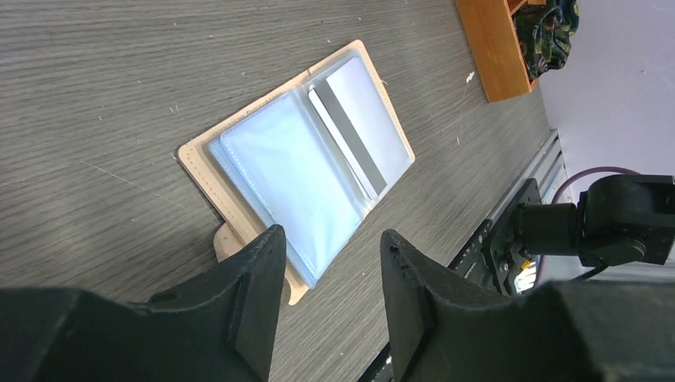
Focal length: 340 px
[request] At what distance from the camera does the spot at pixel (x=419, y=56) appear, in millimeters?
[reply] It's roughly 316 mm from the lens.
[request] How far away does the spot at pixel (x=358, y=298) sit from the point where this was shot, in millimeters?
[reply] Depth: 234 mm.
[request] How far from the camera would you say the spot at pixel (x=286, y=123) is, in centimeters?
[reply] It's roughly 19.1 cm from the lens.
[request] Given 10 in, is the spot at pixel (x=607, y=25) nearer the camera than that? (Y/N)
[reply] N
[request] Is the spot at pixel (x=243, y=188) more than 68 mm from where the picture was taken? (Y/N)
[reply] Y
